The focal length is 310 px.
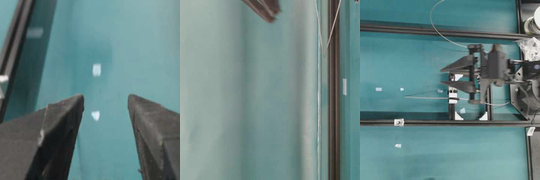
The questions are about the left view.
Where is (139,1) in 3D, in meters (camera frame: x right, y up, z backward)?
(0.080, 0.144, -0.502)

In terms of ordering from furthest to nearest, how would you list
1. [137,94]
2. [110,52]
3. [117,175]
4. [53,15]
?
1. [53,15]
2. [110,52]
3. [137,94]
4. [117,175]

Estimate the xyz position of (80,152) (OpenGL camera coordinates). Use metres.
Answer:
(-0.011, -0.069, -0.340)

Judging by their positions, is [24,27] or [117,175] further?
[24,27]

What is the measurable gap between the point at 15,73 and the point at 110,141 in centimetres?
14.0

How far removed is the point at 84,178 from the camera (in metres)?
0.322

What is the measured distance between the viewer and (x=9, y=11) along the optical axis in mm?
475

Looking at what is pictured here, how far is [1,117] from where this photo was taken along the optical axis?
33.2 cm

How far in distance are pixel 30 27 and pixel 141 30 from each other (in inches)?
6.44

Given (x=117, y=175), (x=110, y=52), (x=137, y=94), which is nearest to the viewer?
(x=117, y=175)

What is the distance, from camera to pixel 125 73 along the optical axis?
1.348 feet

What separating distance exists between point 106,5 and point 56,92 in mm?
184

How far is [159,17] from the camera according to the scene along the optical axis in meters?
0.481

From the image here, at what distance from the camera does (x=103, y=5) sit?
1.612 feet

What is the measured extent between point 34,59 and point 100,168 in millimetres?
176

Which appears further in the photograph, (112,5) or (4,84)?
(112,5)

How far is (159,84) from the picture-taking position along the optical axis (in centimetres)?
40.1

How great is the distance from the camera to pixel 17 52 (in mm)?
384

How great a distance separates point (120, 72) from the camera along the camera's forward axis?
1.350 ft

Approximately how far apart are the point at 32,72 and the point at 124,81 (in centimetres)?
11.9

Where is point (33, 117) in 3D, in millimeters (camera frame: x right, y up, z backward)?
(-19, -9, -103)

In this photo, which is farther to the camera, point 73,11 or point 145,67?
point 73,11

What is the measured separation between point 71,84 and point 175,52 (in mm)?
159
